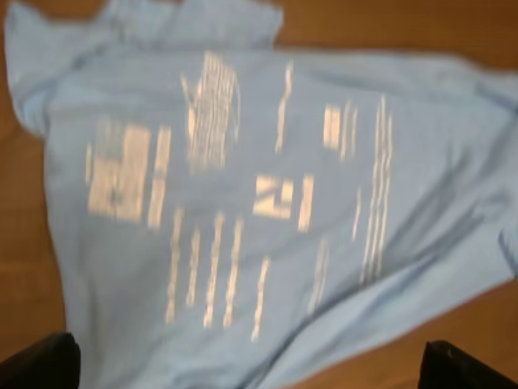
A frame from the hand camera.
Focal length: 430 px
In this picture, how far from the camera is the blue fabric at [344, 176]? [inches] Leave out the unit.
18.7
In this wrist-cam shot, is the blue fabric on the left or the right side of the fingers?
right
